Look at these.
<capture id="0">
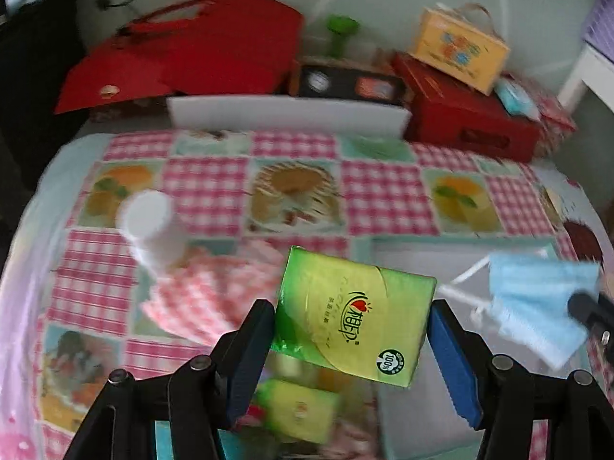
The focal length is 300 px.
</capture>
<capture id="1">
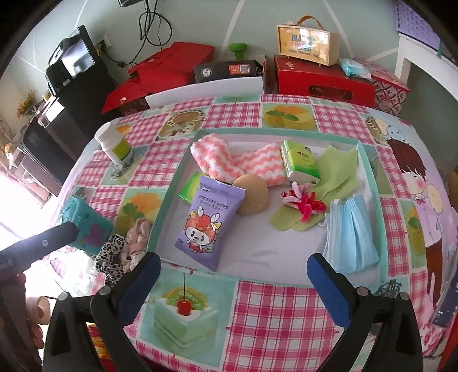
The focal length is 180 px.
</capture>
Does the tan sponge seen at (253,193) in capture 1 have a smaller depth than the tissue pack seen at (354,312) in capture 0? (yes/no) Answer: No
